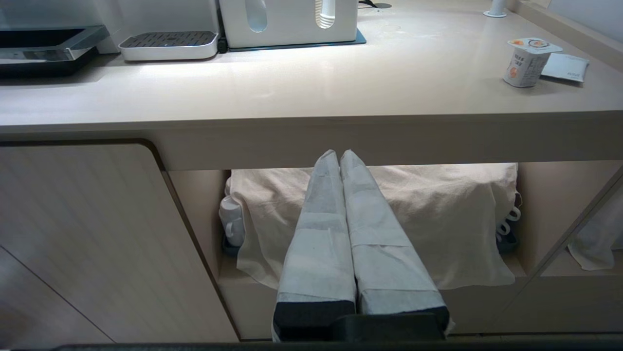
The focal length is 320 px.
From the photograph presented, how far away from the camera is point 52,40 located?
1.922 ft

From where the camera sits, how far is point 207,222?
733 mm

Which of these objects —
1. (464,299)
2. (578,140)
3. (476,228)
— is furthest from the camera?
(464,299)

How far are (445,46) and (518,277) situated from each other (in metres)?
0.607

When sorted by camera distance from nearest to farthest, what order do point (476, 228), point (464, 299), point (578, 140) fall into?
point (578, 140)
point (476, 228)
point (464, 299)

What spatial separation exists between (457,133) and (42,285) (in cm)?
100.7

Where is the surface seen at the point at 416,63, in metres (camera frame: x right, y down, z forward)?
(0.200, -0.221, 0.601)

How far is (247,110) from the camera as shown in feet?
1.573

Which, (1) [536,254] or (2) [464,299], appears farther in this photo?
(2) [464,299]

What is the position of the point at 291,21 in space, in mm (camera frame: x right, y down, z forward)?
(-40, -320, 641)

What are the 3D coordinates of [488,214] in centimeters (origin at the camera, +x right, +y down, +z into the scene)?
(42.7, 8.5, 75.9)

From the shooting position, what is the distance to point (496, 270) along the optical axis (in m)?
0.797

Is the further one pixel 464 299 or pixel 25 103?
pixel 464 299

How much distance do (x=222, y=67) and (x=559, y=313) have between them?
1.172 metres

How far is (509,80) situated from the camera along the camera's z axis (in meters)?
0.527

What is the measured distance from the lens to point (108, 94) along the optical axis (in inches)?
20.93

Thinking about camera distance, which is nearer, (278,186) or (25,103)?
(25,103)

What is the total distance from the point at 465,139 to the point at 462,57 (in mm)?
225

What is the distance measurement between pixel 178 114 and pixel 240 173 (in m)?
0.366

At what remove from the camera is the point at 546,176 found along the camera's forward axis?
28.46 inches

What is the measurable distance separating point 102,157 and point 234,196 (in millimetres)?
321

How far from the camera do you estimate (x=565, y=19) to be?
2.312 feet

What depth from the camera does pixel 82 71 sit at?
1.994 feet
